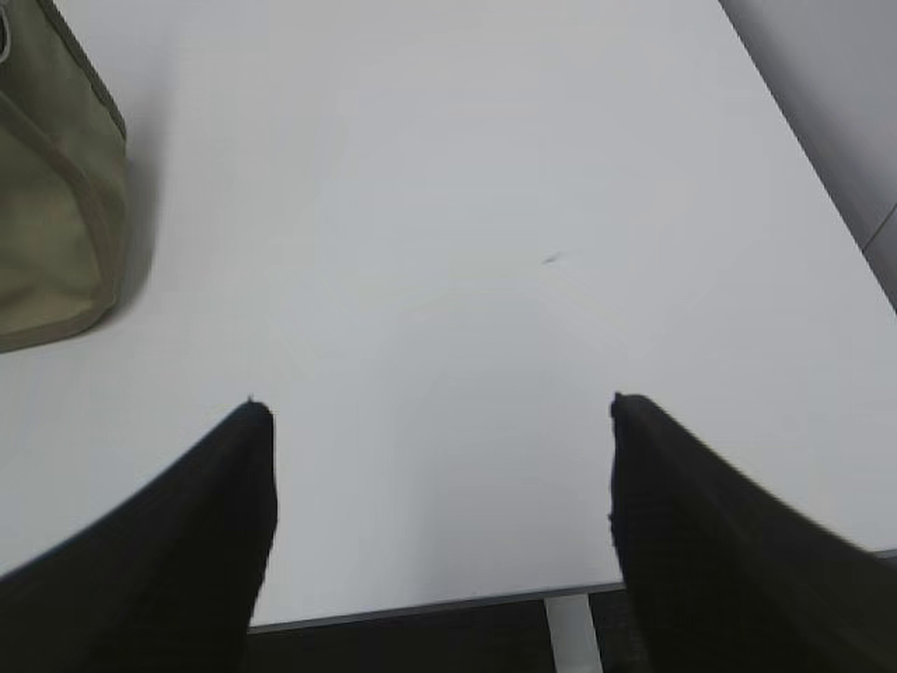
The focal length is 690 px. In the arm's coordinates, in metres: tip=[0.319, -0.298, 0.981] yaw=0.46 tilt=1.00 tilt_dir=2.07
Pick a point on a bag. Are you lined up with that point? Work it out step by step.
Bag: pixel (56, 196)
Spot straight below the gripper: (467, 632)
Gap right in the image ≈ -0.201 m
Gap up in the image ≈ 0.199 m
Image right, in the arm's axes = (cos(yaw), sin(yaw)) = (cos(0.46), sin(0.46)) = (0.896, 0.444)
Image up, in the arm's axes = (-sin(yaw), cos(yaw)) = (-0.444, 0.896)
Move = gap right × image right + gap up × image up = -0.201 × (0.896, 0.444) + 0.199 × (-0.444, 0.896) = (-0.268, 0.089) m
Goal = tip + move = (0.319, -0.298) + (-0.268, 0.089) = (0.051, -0.209) m
Length of the move = √((-0.268)² + 0.089²) = 0.282 m
Lined up (within 0.02 m)? 0.282 ≥ 0.02, so no
